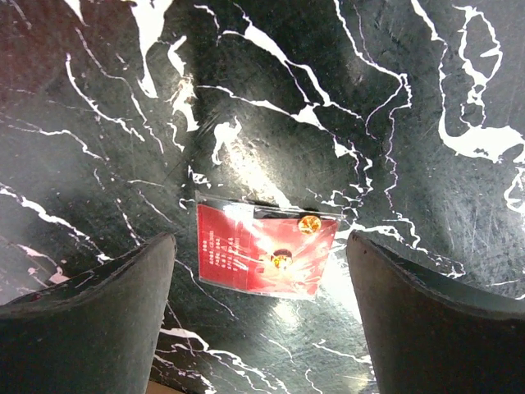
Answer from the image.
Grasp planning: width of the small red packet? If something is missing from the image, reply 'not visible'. 7.0cm
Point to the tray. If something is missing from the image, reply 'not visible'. not visible
